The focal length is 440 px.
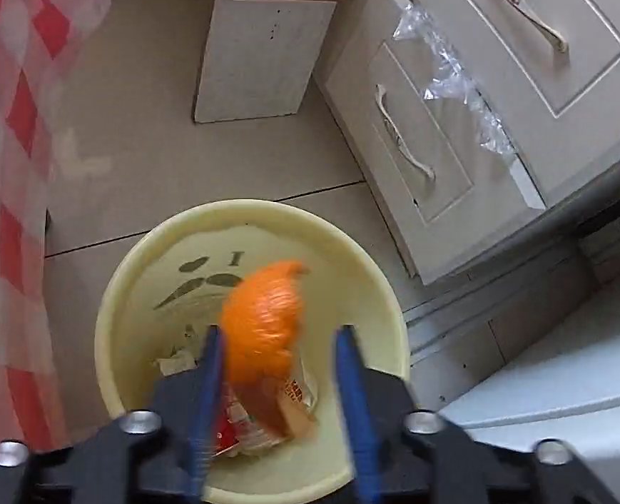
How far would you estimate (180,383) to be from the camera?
0.10 metres

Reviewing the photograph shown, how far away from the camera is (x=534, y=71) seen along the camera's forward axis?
328 mm

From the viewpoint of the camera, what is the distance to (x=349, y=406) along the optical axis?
95 millimetres

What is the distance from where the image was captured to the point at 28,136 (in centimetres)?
28.8

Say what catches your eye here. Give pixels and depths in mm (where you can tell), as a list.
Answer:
- blurred orange peel (263,321)
- pale yellow bin (137,307)
- drawer cabinet (530,12): 291 mm
- red wrapper (225,425)

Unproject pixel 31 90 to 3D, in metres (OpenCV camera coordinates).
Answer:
(-0.226, -0.130, 0.289)

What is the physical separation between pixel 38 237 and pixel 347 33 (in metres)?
0.46

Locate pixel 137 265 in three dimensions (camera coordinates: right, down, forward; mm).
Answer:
(-114, 10, 275)

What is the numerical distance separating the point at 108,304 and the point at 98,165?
36.9cm

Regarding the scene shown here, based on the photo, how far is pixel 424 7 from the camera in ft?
1.35

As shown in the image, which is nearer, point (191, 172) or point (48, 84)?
point (48, 84)

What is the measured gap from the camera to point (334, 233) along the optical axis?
32.7 centimetres

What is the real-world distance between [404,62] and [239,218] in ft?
0.94

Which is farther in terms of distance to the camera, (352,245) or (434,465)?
(352,245)

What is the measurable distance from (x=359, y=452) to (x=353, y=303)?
0.882 ft

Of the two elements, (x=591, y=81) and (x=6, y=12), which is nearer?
(x=6, y=12)

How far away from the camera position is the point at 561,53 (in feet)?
0.97

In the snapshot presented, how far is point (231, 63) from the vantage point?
53.2 cm
